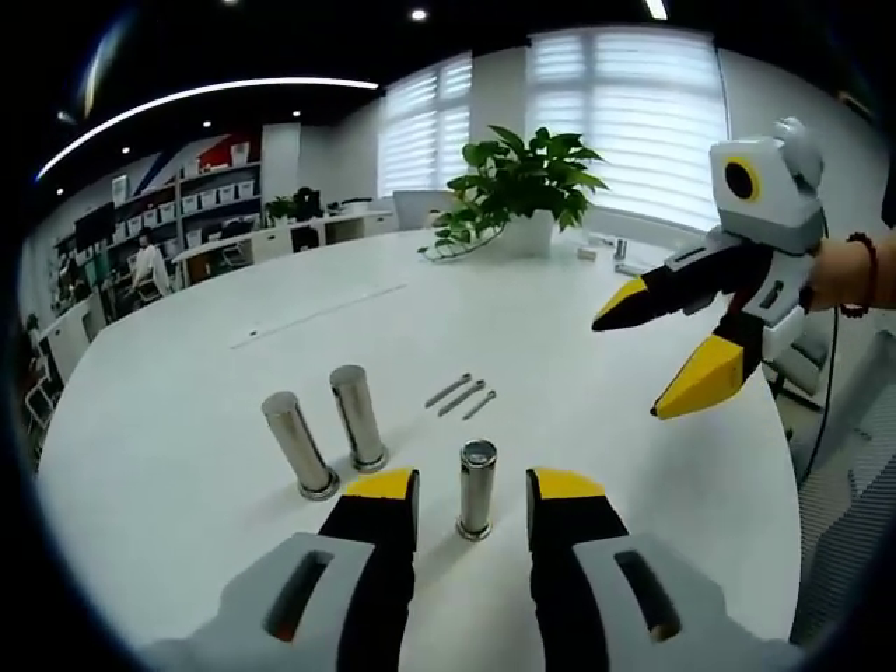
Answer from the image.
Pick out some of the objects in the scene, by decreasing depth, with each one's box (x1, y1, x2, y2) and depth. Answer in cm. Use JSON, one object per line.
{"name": "white storage box", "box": [237, 179, 255, 200], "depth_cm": 351.8}
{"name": "white desk", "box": [172, 210, 392, 263], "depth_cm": 348.3}
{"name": "white window blind", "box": [378, 53, 472, 197], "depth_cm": 319.5}
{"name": "green potted plant", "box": [420, 126, 608, 259], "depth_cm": 64.5}
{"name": "silver metal cylinder", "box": [330, 365, 388, 473], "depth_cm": 15.9}
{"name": "silver metal cylinder", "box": [262, 392, 340, 501], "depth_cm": 13.7}
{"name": "silver metal cylinder", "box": [456, 440, 497, 540], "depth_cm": 10.3}

